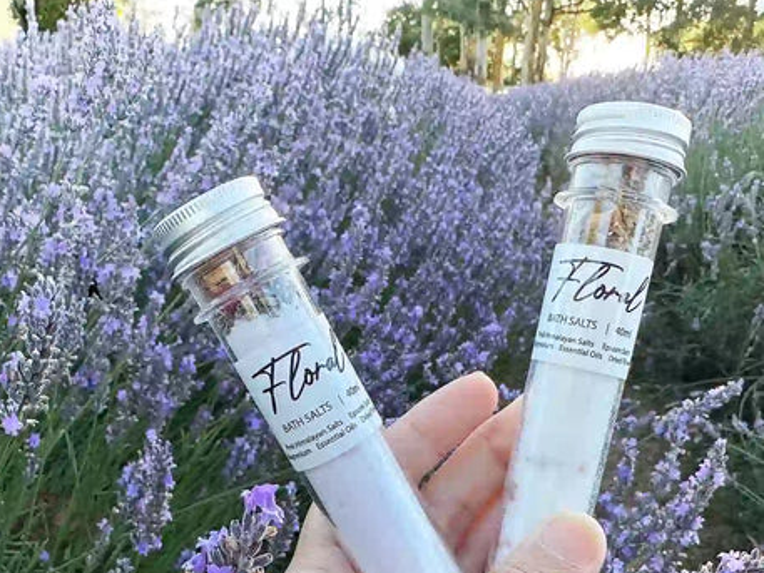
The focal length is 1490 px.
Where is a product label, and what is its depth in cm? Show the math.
Location: (308, 393)
Opposite edges: (278, 334), (341, 451)
Span in the image = sqrt((341 - 278)**2 + (451 - 334)**2) = 133 px
Physical span ~ 3.5 cm
Depth = focal length * physical span / span in the image = 1490 * 3.5 / 133 = 39.2 cm
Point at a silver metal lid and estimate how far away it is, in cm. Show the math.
Location: (213, 223)
Opposite edges: (157, 251), (264, 197)
Span in the image = sqrt((264 - 157)**2 + (251 - 197)**2) = 120 px
Physical span ~ 3.1 cm
Depth = focal length * physical span / span in the image = 1490 * 3.1 / 120 = 38.5 cm
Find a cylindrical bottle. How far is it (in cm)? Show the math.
Location: (592, 306)
Opposite edges: (502, 557), (642, 106)
Span in the image = sqrt((642 - 502)**2 + (557 - 106)**2) = 472 px
Physical span ~ 12.7 cm
Depth = focal length * physical span / span in the image = 1490 * 12.7 / 472 = 40.1 cm
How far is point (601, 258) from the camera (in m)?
0.40
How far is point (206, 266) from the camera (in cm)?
38.9
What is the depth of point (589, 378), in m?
0.40
